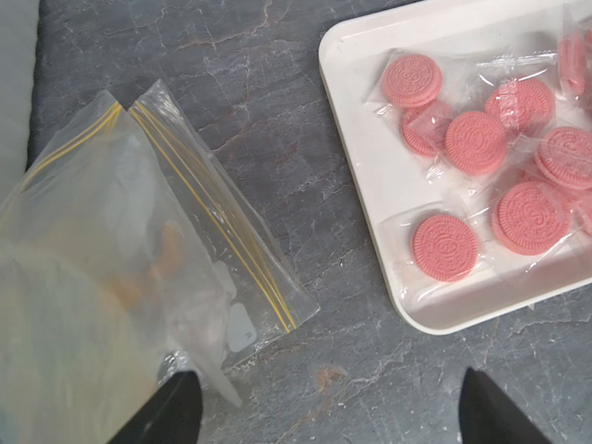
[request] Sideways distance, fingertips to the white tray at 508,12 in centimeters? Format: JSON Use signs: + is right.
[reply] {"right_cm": 15.7}
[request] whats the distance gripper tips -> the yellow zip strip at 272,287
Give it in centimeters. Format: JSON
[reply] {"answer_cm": 16.4}
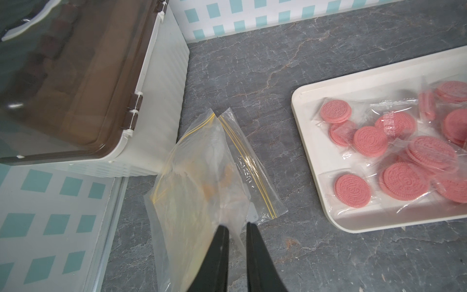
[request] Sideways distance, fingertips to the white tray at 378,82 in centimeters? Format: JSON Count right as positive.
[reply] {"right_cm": 25.5}
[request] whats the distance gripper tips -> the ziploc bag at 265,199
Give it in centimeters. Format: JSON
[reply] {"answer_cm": 17.4}
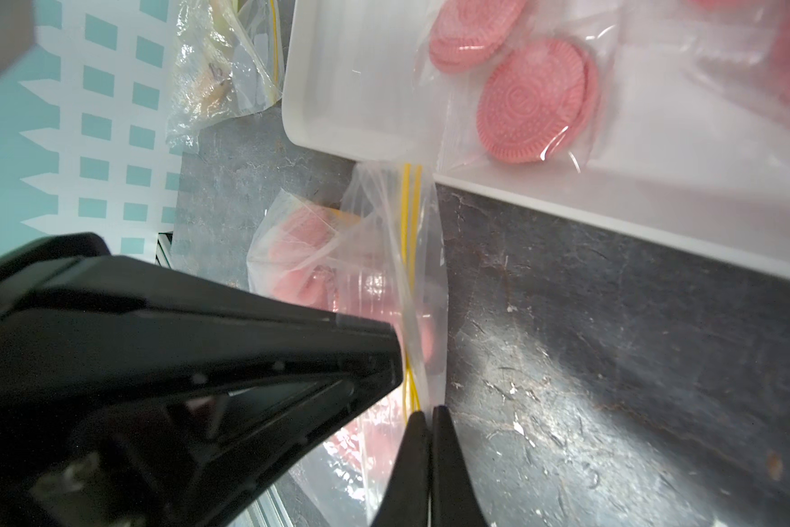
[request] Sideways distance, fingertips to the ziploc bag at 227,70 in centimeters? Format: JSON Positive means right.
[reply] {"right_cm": -19.1}
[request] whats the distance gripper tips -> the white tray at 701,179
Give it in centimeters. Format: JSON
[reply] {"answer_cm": 11.2}
